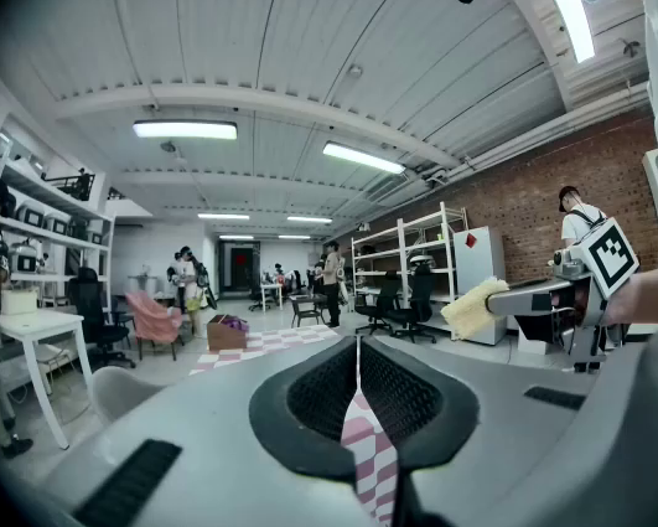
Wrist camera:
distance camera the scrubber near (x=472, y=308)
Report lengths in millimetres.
197 millimetres
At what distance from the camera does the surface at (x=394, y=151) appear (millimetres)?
2515 millimetres
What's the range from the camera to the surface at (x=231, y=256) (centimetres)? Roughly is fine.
627 centimetres
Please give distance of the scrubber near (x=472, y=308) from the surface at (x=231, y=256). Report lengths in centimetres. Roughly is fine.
706 centimetres
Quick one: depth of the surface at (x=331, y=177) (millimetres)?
3466 millimetres
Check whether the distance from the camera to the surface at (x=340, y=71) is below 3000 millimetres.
yes
